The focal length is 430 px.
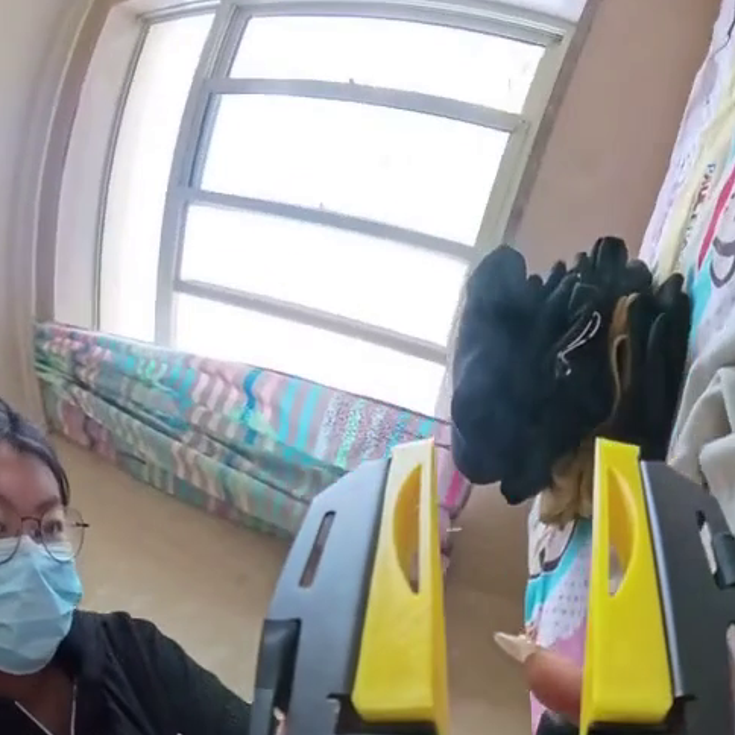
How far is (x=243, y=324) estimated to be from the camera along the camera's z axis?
6.362 ft

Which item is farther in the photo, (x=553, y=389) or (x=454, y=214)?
(x=454, y=214)

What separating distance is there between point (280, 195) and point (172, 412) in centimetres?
94.7

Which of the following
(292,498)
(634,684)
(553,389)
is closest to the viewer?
(634,684)

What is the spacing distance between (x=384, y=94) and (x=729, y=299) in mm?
1520

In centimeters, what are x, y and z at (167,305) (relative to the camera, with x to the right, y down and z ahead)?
(-97.5, -32.0, 204.4)

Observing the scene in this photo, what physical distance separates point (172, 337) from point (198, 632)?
1.330 meters

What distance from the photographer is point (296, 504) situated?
1431 mm

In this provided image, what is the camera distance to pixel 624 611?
54 mm

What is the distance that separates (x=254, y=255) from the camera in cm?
185.2

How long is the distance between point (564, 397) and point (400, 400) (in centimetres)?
129.5

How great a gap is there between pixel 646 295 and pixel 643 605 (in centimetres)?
50.2

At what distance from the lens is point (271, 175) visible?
5.715 feet

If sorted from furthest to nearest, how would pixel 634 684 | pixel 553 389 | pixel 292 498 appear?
pixel 292 498 > pixel 553 389 > pixel 634 684

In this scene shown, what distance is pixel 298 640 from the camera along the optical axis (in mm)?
68

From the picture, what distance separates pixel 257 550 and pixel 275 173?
5.125 feet

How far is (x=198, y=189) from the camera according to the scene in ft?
6.039

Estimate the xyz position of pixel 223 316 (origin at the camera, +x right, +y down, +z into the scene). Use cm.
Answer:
(-65.7, -24.2, 196.9)

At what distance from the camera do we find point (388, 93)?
58.21 inches

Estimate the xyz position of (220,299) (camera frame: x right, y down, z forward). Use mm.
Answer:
(-666, -313, 1945)

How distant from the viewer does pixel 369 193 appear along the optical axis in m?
1.616

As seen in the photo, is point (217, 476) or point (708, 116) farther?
point (217, 476)
